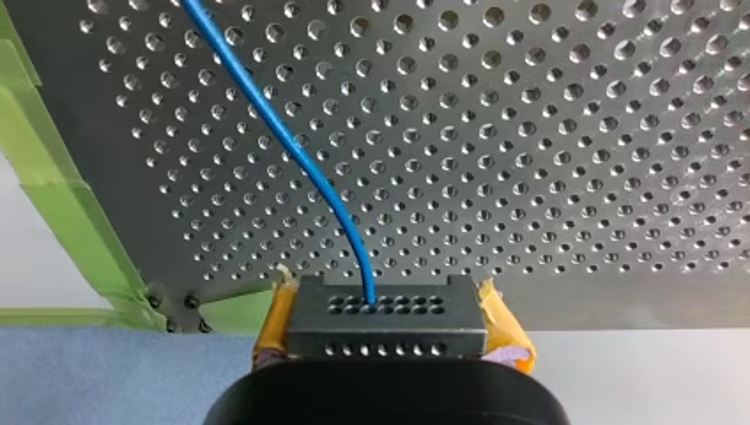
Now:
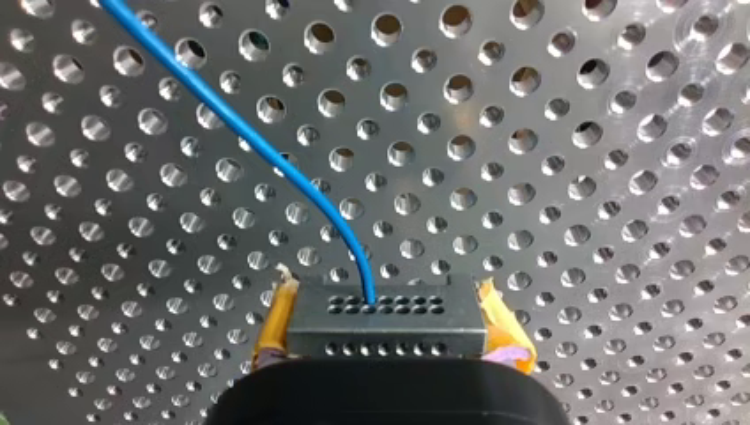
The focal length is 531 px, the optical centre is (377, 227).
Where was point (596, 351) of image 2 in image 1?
[592, 129]
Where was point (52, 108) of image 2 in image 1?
out of view
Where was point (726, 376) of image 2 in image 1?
[698, 157]
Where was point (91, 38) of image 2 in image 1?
out of view
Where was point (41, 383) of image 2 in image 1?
[123, 153]
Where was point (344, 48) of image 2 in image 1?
out of view
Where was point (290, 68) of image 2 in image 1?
out of view
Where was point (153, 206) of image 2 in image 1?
out of view
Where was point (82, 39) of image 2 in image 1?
out of view
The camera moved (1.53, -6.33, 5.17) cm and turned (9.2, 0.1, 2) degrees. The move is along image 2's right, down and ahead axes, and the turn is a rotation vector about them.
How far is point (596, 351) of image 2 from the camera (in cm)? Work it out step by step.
Same point in image 1: (592, 129)
Lens distortion: small
With the camera's turn undone = (592, 129) rotated by (-9.2, -0.1, -2) degrees = (585, 208)
Parallax in y = 208 - 351 = -143 px
Pixels from centre = 208 - 227 = -19 px
Depth = (focal length * move down - pixels from centre * move ahead) / parallax = (531 * (-6.33) - (-19) * 5.17) / (-143) = (-3361.23 - (-98.23)) / (-143) = -3263 / (-143) = 22.8 cm
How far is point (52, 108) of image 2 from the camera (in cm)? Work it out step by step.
Same point in image 1: out of view, so can't triangulate
Depth ~ 17.7 cm
